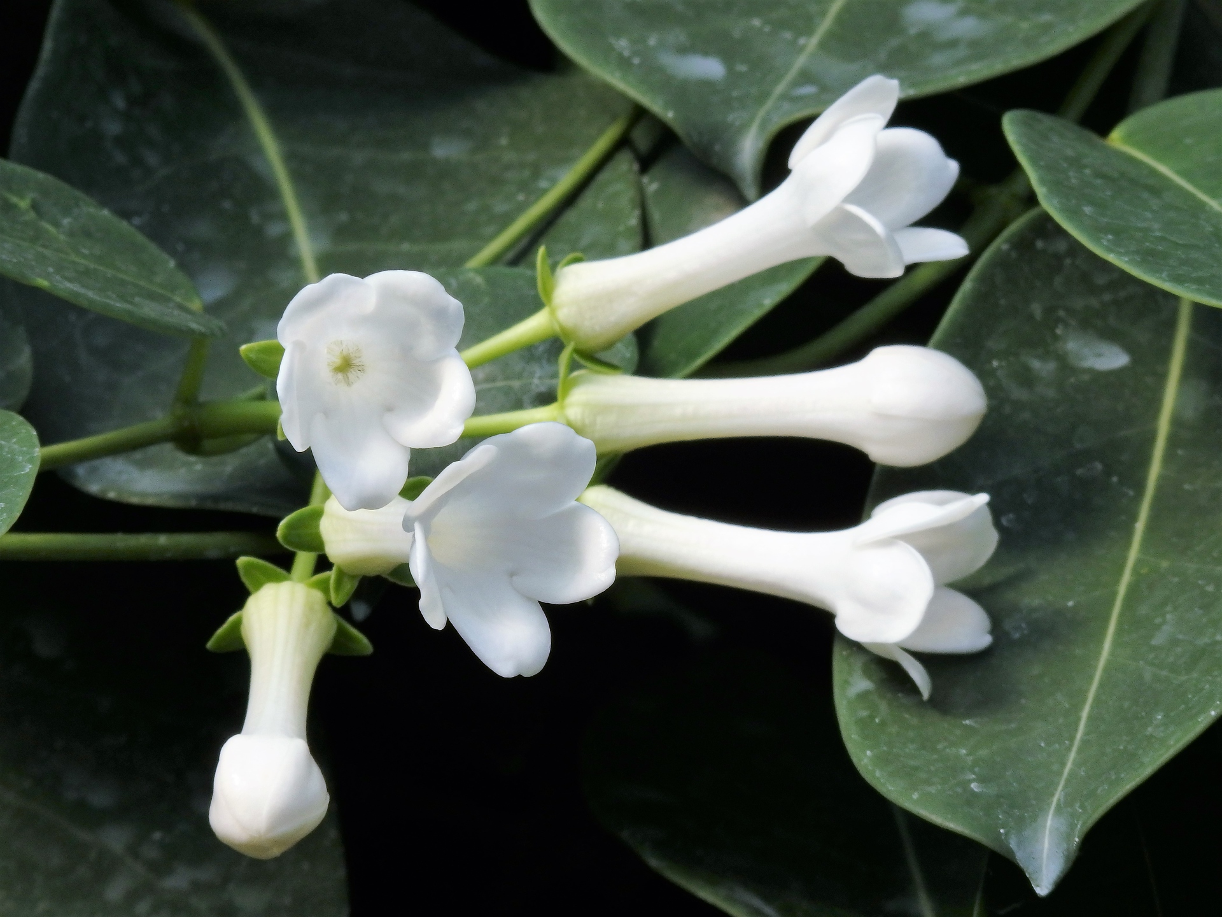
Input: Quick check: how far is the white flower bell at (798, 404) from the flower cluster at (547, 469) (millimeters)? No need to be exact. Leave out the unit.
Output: 32
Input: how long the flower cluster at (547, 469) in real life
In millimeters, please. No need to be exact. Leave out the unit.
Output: 83
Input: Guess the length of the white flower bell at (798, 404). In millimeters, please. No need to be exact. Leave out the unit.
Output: 45
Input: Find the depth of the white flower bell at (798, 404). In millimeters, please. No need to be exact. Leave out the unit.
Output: 186
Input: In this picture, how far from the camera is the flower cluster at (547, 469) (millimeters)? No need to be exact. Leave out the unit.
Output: 168
